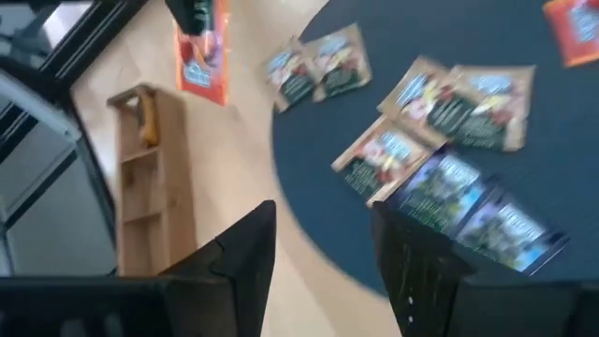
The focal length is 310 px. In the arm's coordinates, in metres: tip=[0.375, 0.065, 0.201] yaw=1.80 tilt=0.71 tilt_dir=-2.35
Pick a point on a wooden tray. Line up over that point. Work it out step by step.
Wooden tray: pixel (141, 178)
Going straight down, the gripper lands at: (399, 230)
Error right in the image ≈ -0.322 m
Error up in the image ≈ 0.070 m
Image right, in the arm's axes = (cos(yaw), sin(yaw)) = (cos(1.80), sin(1.80)) = (-0.227, 0.974)
Image up, in the arm's axes = (-sin(yaw), cos(yaw)) = (-0.974, -0.227)
Move = error right × image right + error up × image up = -0.322 × (-0.227, 0.974) + 0.070 × (-0.974, -0.227) = (0.005, -0.330) m
New position = tip + move = (0.375, 0.065) + (0.005, -0.330) = (0.380, -0.265) m
Length of the move = √(0.005² + (-0.330)²) = 0.330 m
Lined up before the move (within 0.02 m)? 0.330 ≥ 0.02, so no
